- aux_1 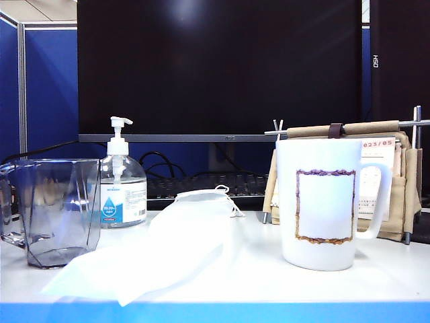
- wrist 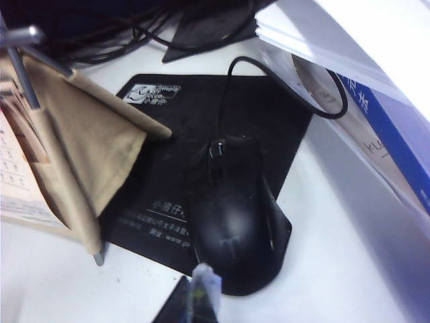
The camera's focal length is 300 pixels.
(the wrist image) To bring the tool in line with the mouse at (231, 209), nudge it right.
